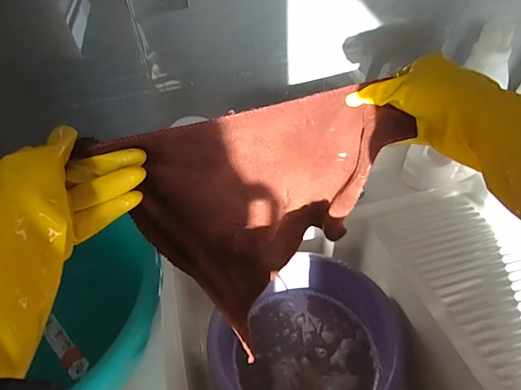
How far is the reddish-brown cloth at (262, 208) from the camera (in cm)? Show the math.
Edge pixels: (410, 117), (243, 350)
True size: about 34.3 cm
Size in the image = sqrt((410 - 243)^2 + (350 - 117)^2) = 287 px
Focal length: about 360 px
Depth = focal length * true size / size in the image = 360 * 34.3 / 287 = 43.0 cm
